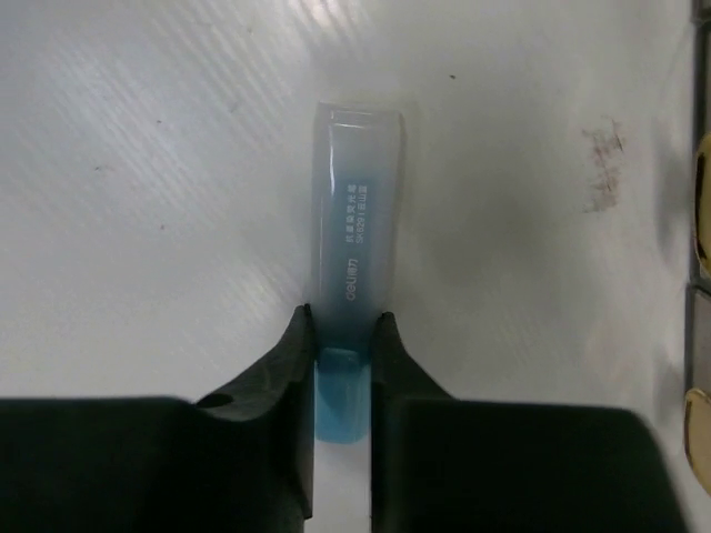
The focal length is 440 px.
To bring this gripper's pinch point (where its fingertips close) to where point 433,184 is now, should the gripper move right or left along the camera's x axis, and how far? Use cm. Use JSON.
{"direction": "right", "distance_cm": 2.6}

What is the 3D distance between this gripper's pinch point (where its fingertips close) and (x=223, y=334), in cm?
4.5

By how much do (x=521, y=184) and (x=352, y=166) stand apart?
0.05m

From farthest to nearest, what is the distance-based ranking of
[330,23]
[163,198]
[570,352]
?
[570,352] → [163,198] → [330,23]

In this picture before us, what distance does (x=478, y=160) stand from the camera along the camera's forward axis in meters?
0.13

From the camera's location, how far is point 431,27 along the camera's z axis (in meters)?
0.11

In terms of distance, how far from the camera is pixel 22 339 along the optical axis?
15.6 centimetres

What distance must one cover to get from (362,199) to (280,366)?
0.170 ft

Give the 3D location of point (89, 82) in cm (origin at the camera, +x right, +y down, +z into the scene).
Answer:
(-7.6, -5.0, 11.9)

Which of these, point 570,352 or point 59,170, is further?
point 570,352

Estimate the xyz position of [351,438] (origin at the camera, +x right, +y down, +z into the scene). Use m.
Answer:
(-0.005, 0.062, 0.155)

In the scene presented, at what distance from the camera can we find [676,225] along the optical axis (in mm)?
135

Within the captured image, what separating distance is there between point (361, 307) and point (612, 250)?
8.2 centimetres

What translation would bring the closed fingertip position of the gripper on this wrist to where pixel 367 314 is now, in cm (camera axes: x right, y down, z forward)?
(0.6, -0.3, -1.0)

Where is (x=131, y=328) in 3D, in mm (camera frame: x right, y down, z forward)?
(-83, 23, 153)

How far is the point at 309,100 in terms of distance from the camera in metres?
0.12

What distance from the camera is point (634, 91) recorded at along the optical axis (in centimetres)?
11.8

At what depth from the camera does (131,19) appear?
112 mm

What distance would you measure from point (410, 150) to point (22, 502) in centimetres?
11.4

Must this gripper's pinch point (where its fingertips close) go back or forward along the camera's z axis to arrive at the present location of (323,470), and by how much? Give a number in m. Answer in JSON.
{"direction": "forward", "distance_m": 0.033}

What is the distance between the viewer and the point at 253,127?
12.4 centimetres

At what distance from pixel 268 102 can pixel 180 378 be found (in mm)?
106

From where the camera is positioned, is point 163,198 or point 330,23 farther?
point 163,198

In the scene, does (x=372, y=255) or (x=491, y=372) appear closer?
(x=372, y=255)

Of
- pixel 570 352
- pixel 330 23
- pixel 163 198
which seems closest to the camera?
pixel 330 23

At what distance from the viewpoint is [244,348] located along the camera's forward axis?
15.6cm
